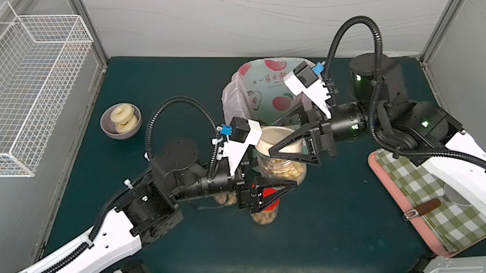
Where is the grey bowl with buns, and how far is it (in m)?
(120, 120), 0.983 m
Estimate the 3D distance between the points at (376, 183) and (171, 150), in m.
0.646
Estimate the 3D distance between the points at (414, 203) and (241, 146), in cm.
60.1
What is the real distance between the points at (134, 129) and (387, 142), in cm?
72.2
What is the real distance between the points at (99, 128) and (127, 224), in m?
0.540
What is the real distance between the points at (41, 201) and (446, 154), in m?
0.947
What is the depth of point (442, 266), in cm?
61.9
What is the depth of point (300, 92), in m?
0.531
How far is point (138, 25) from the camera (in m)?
1.159
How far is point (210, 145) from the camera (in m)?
0.528
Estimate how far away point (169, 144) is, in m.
0.519
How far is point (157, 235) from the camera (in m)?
0.526
